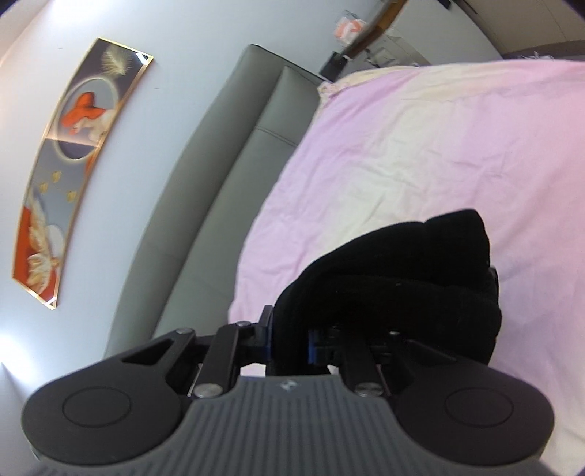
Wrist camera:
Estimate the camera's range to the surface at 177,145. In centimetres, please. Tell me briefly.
From the viewpoint of this photo, the surface at 177,145 is 113.0 centimetres away.

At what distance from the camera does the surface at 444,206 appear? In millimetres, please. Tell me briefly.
In camera coordinates, the surface at 444,206 has a depth of 289 millimetres.

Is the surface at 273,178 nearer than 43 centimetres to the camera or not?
no

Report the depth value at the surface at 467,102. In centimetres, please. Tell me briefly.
Looking through the camera, the surface at 467,102 is about 30.2 centimetres away.

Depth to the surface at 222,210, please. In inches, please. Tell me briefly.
Along the camera's viewing axis, the surface at 222,210 is 42.7 inches out.

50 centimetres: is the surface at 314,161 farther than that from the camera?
yes

